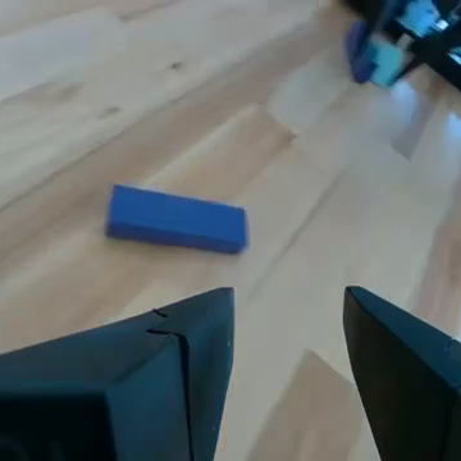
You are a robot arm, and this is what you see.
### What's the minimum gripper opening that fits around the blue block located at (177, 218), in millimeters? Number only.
26

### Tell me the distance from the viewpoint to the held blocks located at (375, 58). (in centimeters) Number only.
40.0

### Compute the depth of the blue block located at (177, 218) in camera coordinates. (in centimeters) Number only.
22.1

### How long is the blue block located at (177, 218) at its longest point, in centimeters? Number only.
7.4

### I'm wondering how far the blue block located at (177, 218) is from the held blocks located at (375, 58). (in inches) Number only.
11.4

